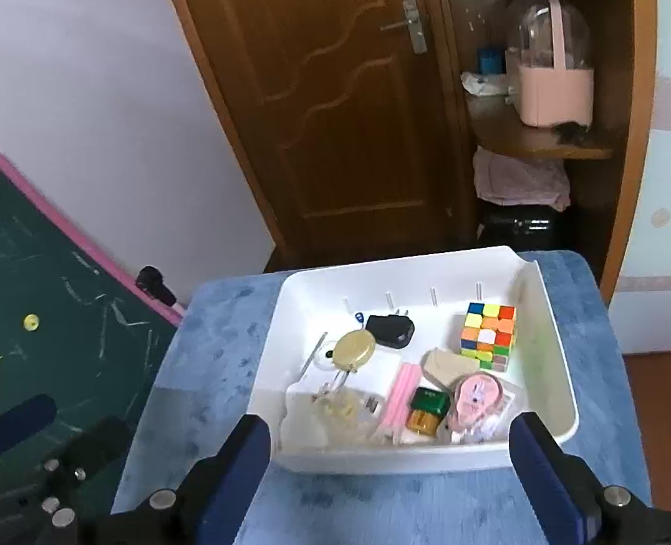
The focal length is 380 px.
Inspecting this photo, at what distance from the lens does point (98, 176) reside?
34.19 inches

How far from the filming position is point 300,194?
1583 millimetres

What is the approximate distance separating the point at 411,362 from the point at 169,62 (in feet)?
4.140

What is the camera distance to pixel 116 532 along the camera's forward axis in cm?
6.2

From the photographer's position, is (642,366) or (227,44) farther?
(227,44)

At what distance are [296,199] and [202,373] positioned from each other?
116.4 centimetres

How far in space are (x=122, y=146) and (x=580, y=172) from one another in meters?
1.236

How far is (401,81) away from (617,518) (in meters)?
1.314

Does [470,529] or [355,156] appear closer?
[470,529]

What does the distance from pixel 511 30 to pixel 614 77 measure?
0.374 metres

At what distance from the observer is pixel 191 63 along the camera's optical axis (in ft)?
3.926

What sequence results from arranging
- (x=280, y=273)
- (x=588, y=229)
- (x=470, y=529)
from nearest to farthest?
1. (x=470, y=529)
2. (x=280, y=273)
3. (x=588, y=229)

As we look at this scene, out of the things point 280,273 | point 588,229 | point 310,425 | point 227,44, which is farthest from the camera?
point 227,44

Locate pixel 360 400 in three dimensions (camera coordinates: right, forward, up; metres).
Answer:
(0.025, 0.393, -0.135)

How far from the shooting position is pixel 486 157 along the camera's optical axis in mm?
1065

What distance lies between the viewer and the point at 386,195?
1491mm

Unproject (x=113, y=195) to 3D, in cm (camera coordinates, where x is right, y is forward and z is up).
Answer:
(-61.4, 91.9, 22.3)

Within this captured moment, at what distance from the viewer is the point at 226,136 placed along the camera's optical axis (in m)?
1.424

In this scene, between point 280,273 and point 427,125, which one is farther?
point 427,125

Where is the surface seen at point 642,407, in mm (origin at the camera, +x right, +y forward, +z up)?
(888, 806, -376)

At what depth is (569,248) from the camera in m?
0.979

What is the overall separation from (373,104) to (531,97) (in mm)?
656

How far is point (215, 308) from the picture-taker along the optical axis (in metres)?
0.627
